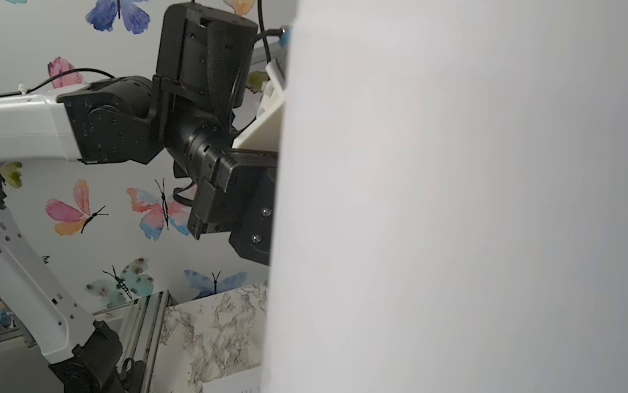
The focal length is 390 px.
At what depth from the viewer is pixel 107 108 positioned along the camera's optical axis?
0.289m

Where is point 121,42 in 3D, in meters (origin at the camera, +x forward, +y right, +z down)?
(0.652, -0.336, -0.249)

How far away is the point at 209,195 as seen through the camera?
0.820 feet

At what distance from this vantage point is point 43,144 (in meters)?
0.300

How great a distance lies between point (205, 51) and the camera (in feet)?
0.930

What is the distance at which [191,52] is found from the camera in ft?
0.941

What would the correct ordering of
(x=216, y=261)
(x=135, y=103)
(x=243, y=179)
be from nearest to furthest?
(x=243, y=179)
(x=135, y=103)
(x=216, y=261)

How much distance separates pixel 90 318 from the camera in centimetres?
47.6

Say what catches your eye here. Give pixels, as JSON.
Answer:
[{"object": "held document", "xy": [523, 267]}]

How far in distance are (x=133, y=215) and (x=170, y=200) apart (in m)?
0.083

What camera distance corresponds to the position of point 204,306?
73.7cm

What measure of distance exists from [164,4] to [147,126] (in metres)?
0.456

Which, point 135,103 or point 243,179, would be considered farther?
point 135,103

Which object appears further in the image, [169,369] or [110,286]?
[110,286]

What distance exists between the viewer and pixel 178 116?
1.009 feet

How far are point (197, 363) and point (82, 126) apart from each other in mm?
442

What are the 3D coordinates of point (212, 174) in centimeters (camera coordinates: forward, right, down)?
(24.6, -6.7, -1.3)

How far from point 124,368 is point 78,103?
18.68 inches
